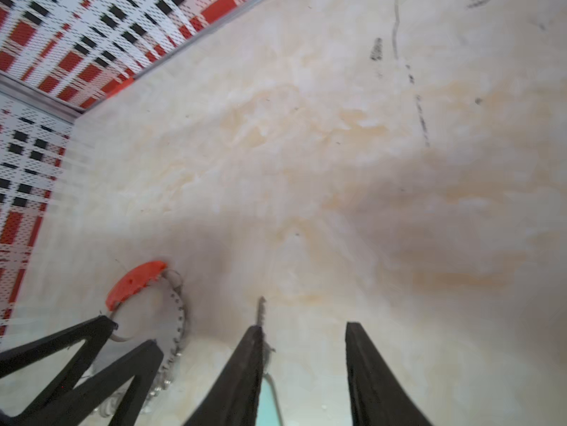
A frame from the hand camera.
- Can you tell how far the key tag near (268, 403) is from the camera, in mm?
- About 181 millimetres from the camera.
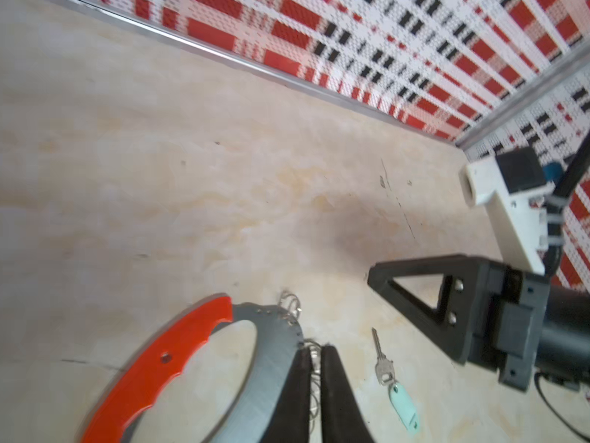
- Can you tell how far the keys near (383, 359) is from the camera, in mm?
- About 273 millimetres from the camera.
